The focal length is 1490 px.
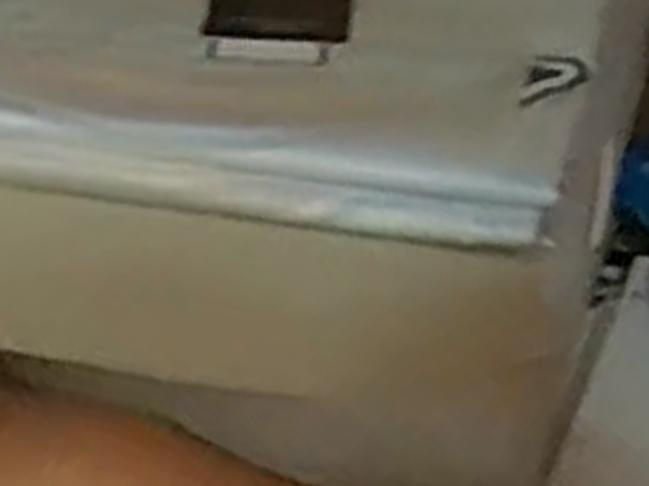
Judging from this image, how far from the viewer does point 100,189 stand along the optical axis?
17.36 inches

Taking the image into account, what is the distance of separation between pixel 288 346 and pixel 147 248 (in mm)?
51

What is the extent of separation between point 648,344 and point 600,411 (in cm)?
3.8

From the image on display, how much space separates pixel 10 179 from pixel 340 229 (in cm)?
10.2

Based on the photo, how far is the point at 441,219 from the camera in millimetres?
420

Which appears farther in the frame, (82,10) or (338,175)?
(82,10)

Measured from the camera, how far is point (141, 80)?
0.466 meters

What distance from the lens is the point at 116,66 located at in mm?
474

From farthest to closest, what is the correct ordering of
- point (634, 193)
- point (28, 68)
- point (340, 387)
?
point (634, 193)
point (28, 68)
point (340, 387)

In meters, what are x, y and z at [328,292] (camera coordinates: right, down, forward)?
(0.001, 0.014, 0.421)

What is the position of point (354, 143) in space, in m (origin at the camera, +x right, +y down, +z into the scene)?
(0.009, -0.029, 0.440)

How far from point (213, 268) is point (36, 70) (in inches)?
3.67

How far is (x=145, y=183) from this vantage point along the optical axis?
17.21 inches

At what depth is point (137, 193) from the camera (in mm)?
438

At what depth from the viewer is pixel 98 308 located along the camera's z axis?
17.25 inches

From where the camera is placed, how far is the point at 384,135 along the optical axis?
44.2cm

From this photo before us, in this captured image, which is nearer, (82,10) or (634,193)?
(82,10)

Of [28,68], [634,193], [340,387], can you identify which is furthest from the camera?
[634,193]

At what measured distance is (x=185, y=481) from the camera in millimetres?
348

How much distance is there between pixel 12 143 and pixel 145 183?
1.76 inches

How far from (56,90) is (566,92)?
15.8 centimetres

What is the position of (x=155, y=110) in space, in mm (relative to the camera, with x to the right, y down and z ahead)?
(-51, -40, 452)

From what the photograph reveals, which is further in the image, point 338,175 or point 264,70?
point 264,70
